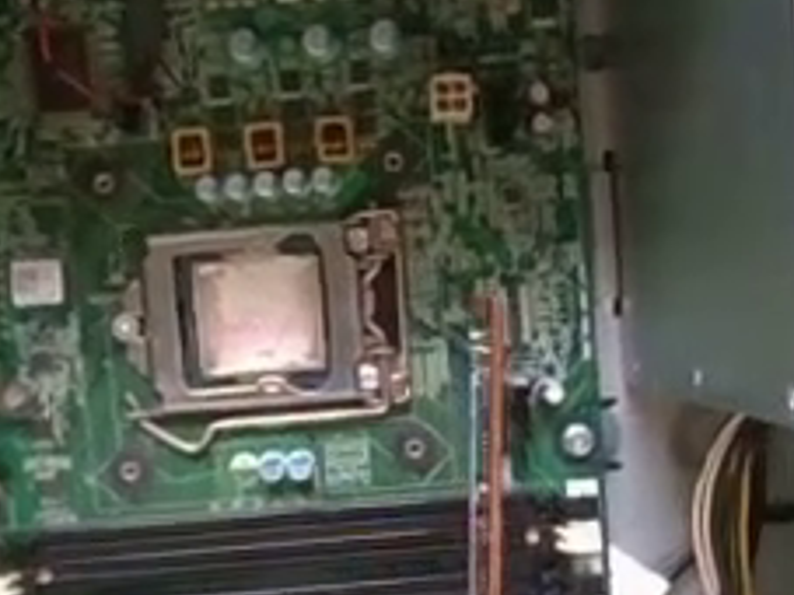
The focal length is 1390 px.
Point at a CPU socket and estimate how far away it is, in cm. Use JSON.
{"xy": [274, 316], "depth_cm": 35.8}
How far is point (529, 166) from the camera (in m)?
0.362
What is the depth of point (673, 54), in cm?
29.9
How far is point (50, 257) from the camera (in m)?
0.361
